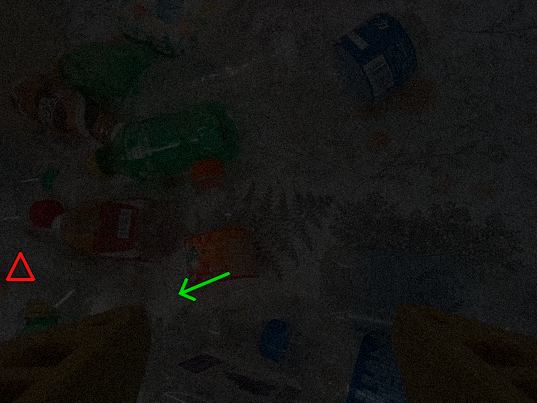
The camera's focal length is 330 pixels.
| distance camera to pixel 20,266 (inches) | 12.1 |
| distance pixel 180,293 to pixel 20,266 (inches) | 5.9 |
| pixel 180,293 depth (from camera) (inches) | 12.6 |
